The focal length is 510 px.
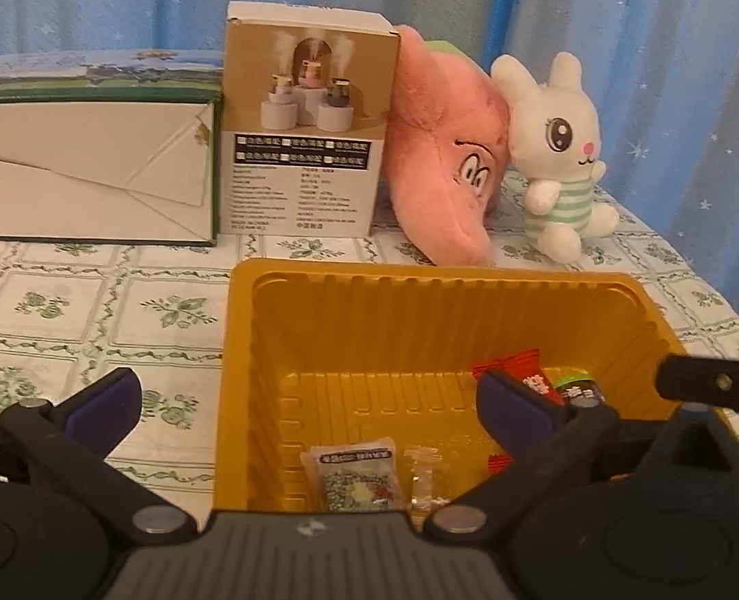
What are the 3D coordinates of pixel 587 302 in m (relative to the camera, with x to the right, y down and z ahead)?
(0.147, 0.004, 0.325)

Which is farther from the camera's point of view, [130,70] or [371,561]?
[130,70]

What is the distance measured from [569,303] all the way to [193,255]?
283 millimetres

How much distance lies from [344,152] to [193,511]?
0.293m

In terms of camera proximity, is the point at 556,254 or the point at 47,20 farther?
the point at 47,20

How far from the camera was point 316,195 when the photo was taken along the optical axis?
0.422m

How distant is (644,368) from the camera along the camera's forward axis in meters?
0.301

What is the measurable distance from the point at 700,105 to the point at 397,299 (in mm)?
697

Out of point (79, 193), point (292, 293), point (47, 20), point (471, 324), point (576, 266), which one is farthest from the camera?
point (47, 20)

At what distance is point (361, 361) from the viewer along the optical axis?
314 millimetres

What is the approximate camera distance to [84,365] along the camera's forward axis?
0.280 metres

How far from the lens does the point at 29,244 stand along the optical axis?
35.9cm

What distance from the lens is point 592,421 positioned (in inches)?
3.58

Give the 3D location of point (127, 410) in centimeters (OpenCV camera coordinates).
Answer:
(-6.0, 2.9, 11.8)

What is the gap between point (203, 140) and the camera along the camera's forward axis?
35.0 cm

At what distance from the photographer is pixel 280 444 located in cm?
26.6

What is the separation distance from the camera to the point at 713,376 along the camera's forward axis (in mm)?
164

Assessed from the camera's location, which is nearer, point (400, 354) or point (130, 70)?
point (400, 354)

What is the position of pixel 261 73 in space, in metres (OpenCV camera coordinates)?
(-0.078, -0.169, 0.350)

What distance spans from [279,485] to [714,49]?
32.69 inches

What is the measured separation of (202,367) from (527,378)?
0.650 feet

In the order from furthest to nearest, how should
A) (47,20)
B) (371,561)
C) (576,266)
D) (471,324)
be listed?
(47,20)
(576,266)
(471,324)
(371,561)

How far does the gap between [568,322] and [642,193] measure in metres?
0.567
